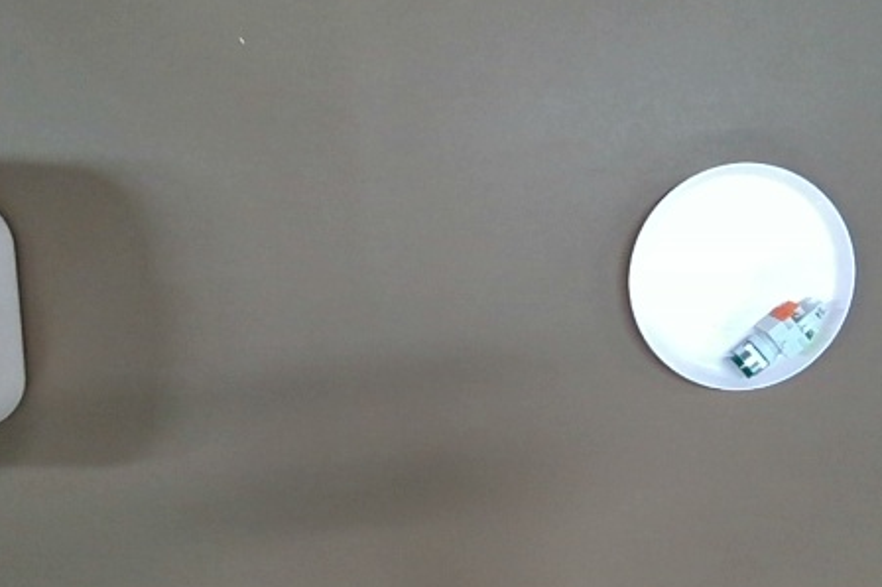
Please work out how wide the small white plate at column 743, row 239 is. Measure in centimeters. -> 18.3 cm
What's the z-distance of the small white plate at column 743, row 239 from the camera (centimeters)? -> 62.4 cm
